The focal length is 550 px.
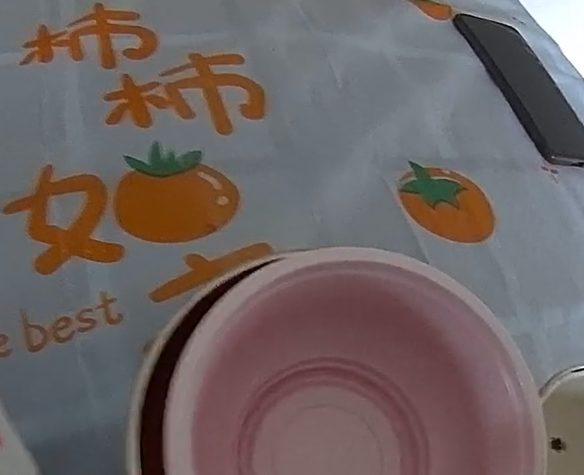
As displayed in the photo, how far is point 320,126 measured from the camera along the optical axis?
301mm

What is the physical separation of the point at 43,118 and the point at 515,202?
271 millimetres

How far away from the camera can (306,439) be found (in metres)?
0.187

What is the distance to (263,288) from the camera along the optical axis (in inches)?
6.26

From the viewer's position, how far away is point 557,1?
5.295 feet

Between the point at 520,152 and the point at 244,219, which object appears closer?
the point at 244,219

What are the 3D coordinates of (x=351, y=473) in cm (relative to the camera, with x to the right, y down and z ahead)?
(2.2, 8.4, 18.4)

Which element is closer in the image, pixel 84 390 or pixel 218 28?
pixel 84 390

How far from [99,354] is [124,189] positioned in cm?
8.0

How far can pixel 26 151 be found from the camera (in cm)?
24.0

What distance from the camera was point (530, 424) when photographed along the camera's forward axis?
0.506ft

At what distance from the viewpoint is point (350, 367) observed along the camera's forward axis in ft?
0.635

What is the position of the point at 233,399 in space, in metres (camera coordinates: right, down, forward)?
(-0.019, 0.051, 0.167)

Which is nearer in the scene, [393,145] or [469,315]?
[469,315]

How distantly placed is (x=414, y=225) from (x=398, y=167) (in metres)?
0.040

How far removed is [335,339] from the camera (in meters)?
0.188

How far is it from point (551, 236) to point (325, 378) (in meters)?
0.203
